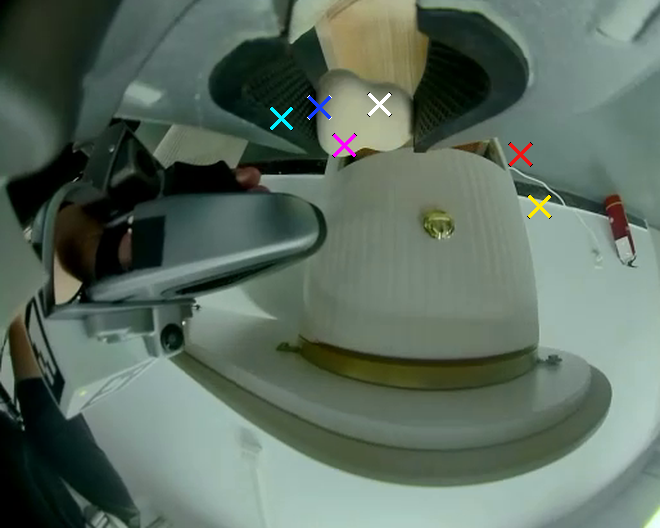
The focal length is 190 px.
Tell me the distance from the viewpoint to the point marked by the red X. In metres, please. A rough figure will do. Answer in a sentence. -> The depth is 0.45 meters.
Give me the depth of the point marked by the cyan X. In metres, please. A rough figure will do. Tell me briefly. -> About 0.05 meters.
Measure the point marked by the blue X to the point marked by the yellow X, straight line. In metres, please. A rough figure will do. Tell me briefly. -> Just about 1.06 meters.
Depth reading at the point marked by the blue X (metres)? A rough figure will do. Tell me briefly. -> Close to 0.06 meters.
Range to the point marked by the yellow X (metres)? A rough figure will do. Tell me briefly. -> 0.54 meters, roughly.
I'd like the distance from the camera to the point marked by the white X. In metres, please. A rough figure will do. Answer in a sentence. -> I'd estimate 0.06 meters.
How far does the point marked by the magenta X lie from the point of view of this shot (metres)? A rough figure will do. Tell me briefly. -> Roughly 0.07 meters.
